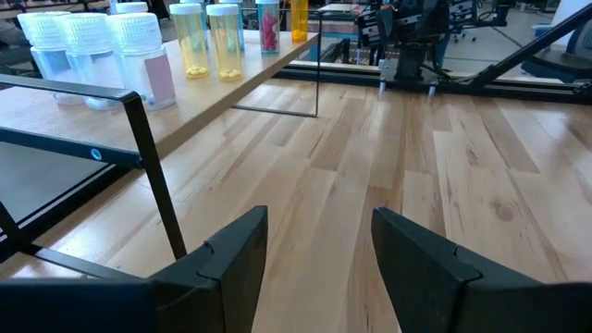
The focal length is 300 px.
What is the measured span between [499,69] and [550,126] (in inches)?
6.37

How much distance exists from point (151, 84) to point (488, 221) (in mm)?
347

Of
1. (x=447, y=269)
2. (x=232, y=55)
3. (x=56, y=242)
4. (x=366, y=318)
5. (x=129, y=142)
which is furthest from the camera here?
(x=56, y=242)

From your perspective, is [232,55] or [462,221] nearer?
[232,55]

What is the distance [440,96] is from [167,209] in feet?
2.06

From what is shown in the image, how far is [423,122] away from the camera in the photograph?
53.5 cm

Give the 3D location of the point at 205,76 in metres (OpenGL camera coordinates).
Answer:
(-0.088, 0.088, -0.285)

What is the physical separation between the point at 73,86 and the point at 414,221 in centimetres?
31.4

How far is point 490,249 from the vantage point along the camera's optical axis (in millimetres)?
290

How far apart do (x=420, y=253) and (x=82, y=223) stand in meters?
0.37

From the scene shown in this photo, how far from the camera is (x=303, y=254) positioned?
288 millimetres

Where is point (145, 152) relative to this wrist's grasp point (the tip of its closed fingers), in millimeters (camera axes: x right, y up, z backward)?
(-93, 28, -52)

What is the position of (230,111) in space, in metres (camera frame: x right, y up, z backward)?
(-0.132, 0.113, -0.587)

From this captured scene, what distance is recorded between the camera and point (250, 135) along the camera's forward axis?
0.50 metres

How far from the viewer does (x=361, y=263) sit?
279 millimetres

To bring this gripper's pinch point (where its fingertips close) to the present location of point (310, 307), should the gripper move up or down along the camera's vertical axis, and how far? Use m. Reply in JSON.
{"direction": "down", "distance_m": 0.093}

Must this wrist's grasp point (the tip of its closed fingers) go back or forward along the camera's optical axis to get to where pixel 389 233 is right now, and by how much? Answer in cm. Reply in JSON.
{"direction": "back", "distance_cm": 2.0}

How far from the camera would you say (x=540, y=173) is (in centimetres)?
39.6

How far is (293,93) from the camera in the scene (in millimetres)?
665

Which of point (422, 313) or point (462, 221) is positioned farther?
point (462, 221)

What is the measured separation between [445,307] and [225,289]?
0.05 meters

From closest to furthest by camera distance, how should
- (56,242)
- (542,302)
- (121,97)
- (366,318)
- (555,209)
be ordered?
(542,302)
(121,97)
(366,318)
(56,242)
(555,209)

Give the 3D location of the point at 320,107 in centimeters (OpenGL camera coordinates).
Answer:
(4.5, 12.2, -59.6)

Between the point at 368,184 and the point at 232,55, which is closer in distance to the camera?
the point at 232,55

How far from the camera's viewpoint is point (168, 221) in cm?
18.8

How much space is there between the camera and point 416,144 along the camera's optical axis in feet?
1.53

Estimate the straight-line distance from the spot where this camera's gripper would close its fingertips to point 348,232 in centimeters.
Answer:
21.1
